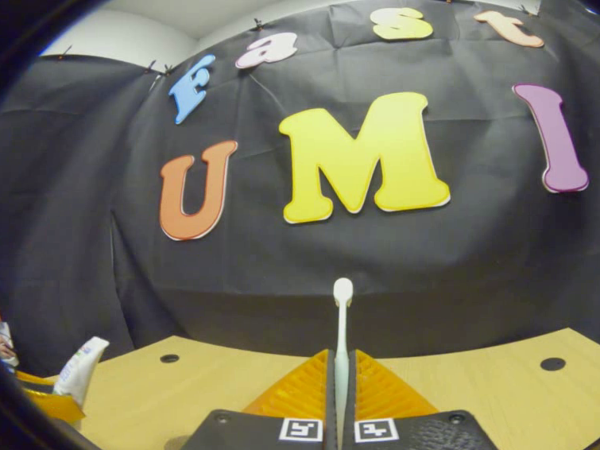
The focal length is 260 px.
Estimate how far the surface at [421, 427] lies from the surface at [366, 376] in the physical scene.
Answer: Just about 5.1 centimetres.
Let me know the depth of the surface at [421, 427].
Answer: Estimated at 5.0 centimetres.
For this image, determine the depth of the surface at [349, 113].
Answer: The camera is 54.8 centimetres from the surface at [349, 113].
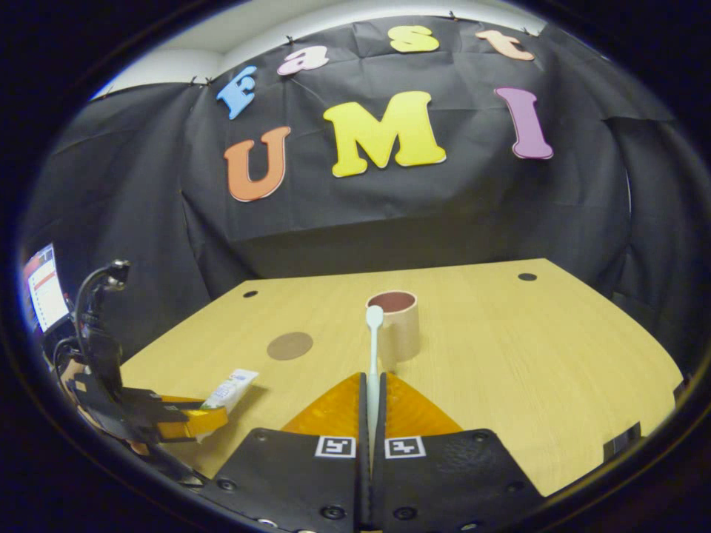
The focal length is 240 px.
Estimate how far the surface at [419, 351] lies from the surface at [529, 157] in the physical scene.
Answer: Just about 67.7 centimetres.
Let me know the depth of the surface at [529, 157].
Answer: Estimated at 48.5 centimetres.
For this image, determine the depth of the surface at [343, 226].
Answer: The camera is 74.7 centimetres from the surface at [343, 226].
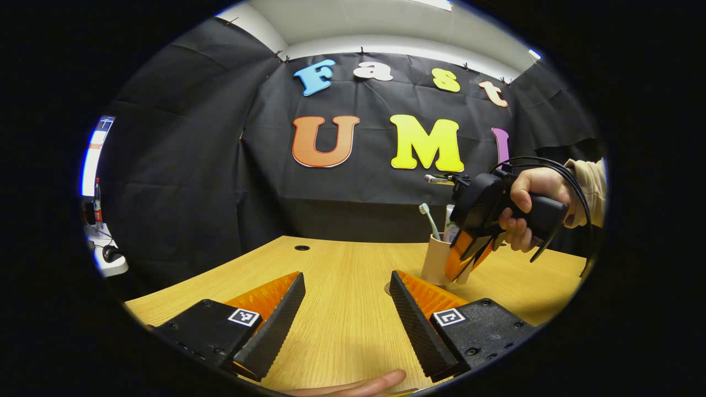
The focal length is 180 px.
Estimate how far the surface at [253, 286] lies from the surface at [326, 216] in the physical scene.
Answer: Just about 45.3 centimetres.
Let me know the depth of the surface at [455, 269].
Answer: Estimated at 22.5 centimetres.
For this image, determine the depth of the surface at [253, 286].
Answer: The camera is 26.1 centimetres from the surface at [253, 286].
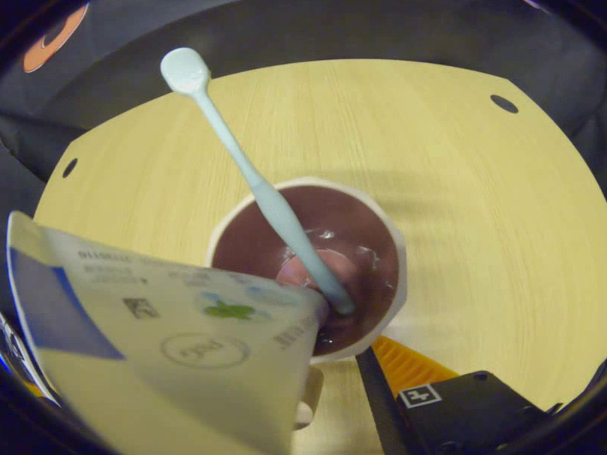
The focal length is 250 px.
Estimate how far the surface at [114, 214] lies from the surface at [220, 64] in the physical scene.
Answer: Just about 32.9 centimetres.
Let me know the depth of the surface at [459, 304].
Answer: Estimated at 15.2 centimetres.
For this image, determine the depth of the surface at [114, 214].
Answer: The camera is 23.0 centimetres from the surface at [114, 214].
